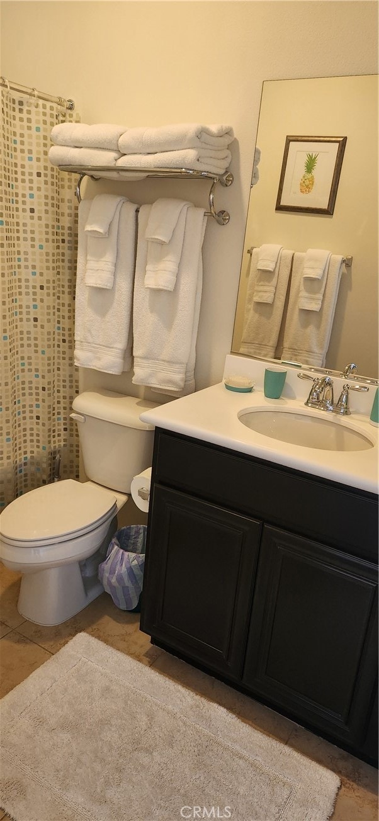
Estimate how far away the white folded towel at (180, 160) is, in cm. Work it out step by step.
Edge pixels: (116, 162), (230, 162)
Physical size ≈ 34.3 cm
Size in the image = 230 - 116 = 114 px
Focal length ≈ 520 px
Distance = focal length * physical size / size in the image = 520 * 34.3 / 114 = 156.5 cm
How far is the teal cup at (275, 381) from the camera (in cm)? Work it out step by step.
Edge pixels: (275, 367), (275, 399)
Physical size ≈ 10.3 cm
Size in the image = 399 - 367 = 32 px
Distance = focal length * physical size / size in the image = 520 * 10.3 / 32 = 167.4 cm
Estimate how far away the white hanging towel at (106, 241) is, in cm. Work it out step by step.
Edge pixels: (109, 194), (94, 288)
Physical size ≈ 33.0 cm
Size in the image = sqrt((109 - 94)^2 + (288 - 194)^2) = 95 px
Distance = focal length * physical size / size in the image = 520 * 33.0 / 95 = 180.6 cm
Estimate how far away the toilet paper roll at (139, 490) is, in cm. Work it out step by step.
Edge pixels: (148, 467), (145, 513)
Physical size ≈ 14.7 cm
Size in the image = sqrt((148 - 145)^2 + (513 - 467)^2) = 46 px
Distance = focal length * physical size / size in the image = 520 * 14.7 / 46 = 166.2 cm
